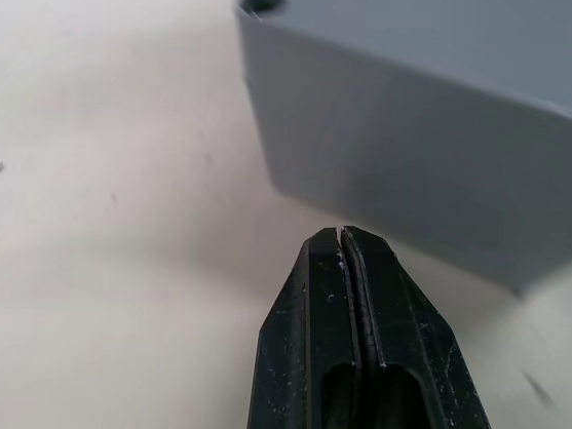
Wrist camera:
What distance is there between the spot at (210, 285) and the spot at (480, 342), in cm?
6.4 cm
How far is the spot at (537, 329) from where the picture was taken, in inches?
3.6 in
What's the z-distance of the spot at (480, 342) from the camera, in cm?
9.1 cm
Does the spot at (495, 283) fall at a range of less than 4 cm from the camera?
no
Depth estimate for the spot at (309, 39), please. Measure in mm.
60 mm
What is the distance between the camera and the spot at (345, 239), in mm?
86 mm
